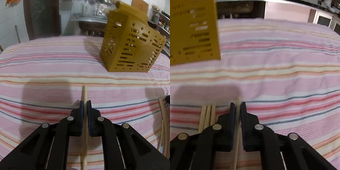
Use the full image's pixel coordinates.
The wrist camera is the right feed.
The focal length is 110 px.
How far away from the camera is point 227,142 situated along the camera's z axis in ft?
0.21

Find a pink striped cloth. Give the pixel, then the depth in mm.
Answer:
[291, 75], 178 mm

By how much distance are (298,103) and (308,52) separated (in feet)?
0.46

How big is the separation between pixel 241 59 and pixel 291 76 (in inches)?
3.60

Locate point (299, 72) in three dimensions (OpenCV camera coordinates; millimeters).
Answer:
(78, -20, 183)

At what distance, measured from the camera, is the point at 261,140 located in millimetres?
69

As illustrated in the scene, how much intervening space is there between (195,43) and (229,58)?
0.218ft

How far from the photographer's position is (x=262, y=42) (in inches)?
8.99

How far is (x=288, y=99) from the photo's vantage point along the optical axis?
0.491 ft

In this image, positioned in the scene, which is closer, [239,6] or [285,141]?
[285,141]

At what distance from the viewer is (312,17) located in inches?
36.98

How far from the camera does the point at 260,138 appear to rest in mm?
70

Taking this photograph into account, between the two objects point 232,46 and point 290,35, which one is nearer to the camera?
point 232,46

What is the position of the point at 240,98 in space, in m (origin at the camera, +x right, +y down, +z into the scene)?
(-0.018, 0.017, 0.145)

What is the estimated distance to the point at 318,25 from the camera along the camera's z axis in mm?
350

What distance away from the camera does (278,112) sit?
0.14 metres

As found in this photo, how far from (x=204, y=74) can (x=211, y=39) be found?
0.194ft

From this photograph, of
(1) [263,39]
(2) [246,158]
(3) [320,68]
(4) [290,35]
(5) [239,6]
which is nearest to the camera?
(2) [246,158]
